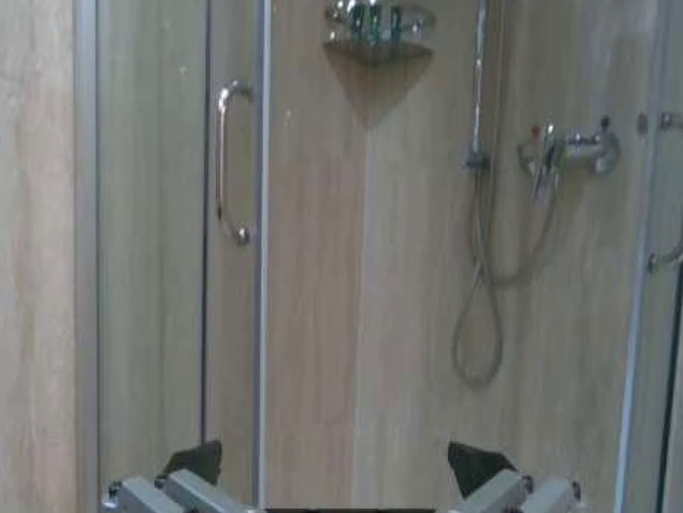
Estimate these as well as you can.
Please determine how far apart the hose at [483, 293] and the handle at [222, 163] are. Answer in cm.
79.2 centimetres
In terms of distance from the camera, does the handle at [222, 163] exceed the spot at pixel [463, 158]?
no
How far away from the viewer does the hose at [483, 293] sit (cm)?
117.5 centimetres
Which one is farther, camera-wise: the spot at pixel [350, 188] or the spot at pixel [516, 88]?
the spot at pixel [350, 188]
Of the spot at pixel [109, 413] and the spot at pixel [425, 61], which is a longer way from the camera?
the spot at pixel [425, 61]
